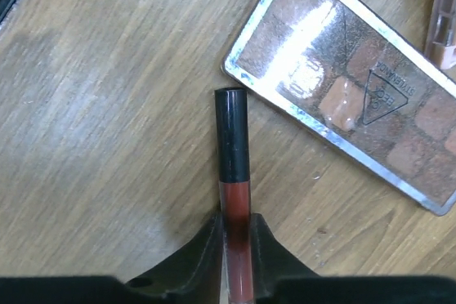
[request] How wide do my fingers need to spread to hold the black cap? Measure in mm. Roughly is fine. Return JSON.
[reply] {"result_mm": 12}
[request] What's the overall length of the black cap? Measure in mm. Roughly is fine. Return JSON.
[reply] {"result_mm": 38}
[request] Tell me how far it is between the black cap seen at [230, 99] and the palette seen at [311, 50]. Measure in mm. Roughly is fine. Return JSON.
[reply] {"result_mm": 38}
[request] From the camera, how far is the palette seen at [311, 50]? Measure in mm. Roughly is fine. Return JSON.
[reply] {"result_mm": 128}
